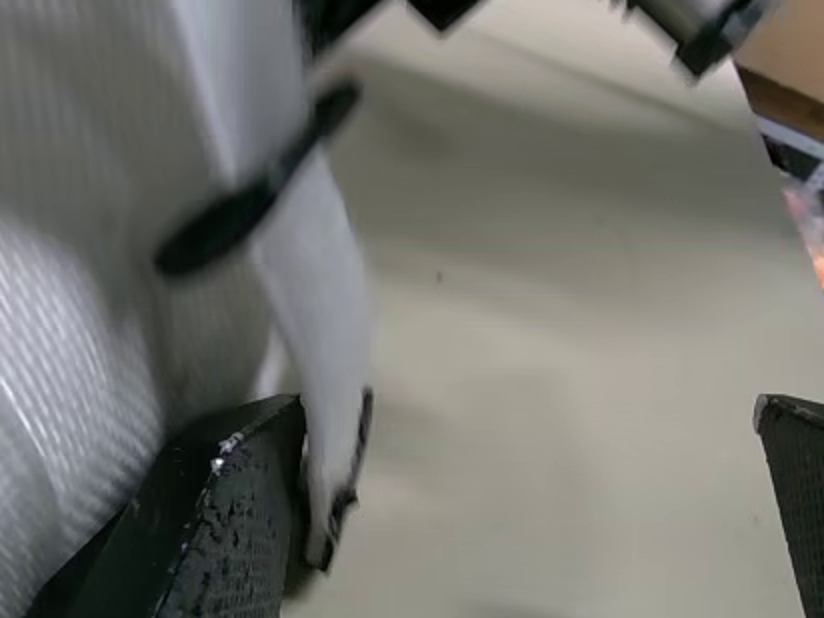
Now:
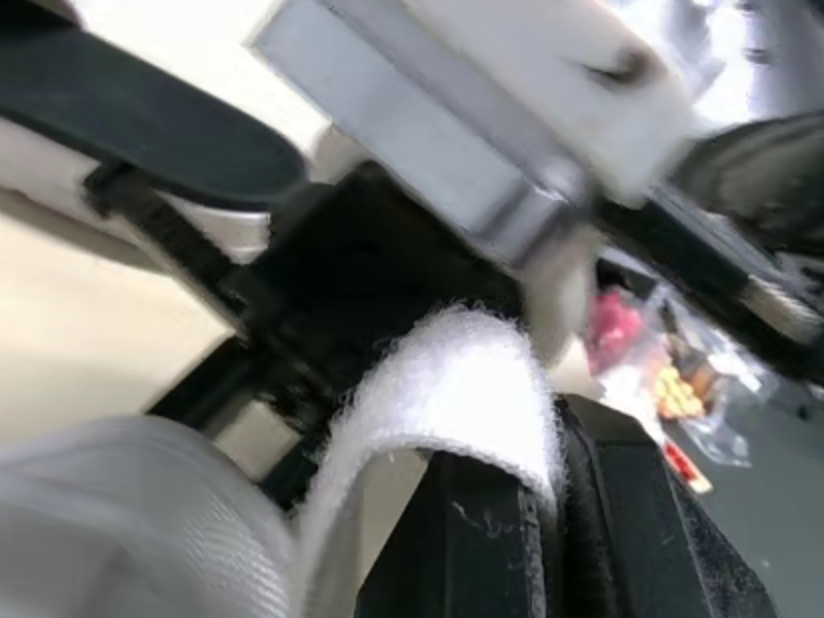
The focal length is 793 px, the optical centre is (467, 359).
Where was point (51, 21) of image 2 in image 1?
out of view
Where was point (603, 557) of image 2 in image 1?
on the gripper
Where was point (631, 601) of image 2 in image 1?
on the gripper
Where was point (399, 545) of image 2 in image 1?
on the gripper
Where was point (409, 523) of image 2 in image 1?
on the gripper
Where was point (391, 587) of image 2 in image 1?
on the gripper
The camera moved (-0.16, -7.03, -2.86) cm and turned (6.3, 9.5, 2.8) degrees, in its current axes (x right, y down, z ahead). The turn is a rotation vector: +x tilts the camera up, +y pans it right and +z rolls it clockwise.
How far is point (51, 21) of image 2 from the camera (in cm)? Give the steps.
In image 1: out of view, so can't triangulate
Depth by eye ≈ 30.2 cm
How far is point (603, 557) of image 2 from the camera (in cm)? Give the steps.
In image 1: it moves with the camera, so can't triangulate
Depth by eye ≈ 6.4 cm
